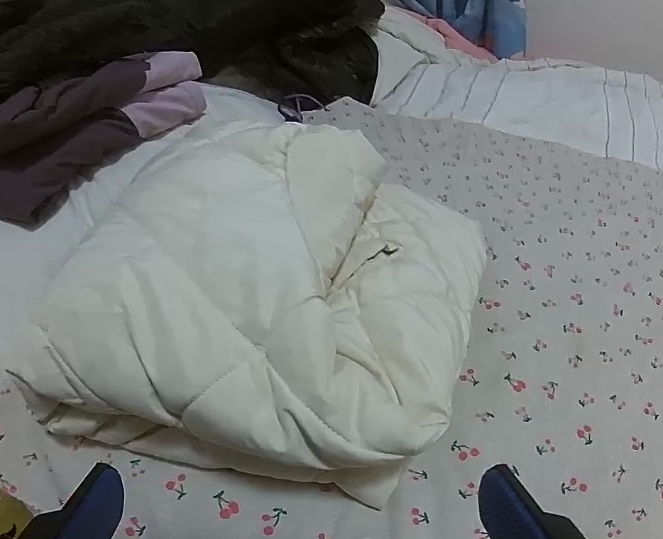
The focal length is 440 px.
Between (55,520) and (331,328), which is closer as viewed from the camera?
(55,520)

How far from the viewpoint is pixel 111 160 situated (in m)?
0.437

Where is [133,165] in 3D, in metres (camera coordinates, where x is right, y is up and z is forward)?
(-0.215, 0.122, 0.447)

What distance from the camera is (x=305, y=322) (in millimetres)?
201

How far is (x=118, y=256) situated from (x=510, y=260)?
339 millimetres

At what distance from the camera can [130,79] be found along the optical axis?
0.416m

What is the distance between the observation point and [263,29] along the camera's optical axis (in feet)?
2.215

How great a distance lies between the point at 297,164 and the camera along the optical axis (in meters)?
0.302

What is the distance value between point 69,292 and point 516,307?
1.093 feet

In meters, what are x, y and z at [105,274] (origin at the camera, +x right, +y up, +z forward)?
(-0.124, 0.001, 0.221)

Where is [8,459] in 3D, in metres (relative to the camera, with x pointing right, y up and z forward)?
(-0.247, -0.134, 0.246)

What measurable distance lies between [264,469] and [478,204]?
15.54 inches

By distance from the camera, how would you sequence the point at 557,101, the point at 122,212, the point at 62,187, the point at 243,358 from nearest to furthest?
the point at 243,358, the point at 122,212, the point at 62,187, the point at 557,101

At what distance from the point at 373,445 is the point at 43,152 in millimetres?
385

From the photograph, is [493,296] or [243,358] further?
[493,296]

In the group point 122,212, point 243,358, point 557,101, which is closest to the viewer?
point 243,358

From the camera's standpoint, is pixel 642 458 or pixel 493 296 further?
pixel 493 296

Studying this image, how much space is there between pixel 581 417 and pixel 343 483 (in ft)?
0.574

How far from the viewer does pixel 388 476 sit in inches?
8.48

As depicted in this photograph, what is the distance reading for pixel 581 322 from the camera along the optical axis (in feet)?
1.101

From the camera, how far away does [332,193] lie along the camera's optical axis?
287mm

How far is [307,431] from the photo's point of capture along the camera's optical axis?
178 millimetres

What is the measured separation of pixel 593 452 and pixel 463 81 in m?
0.746
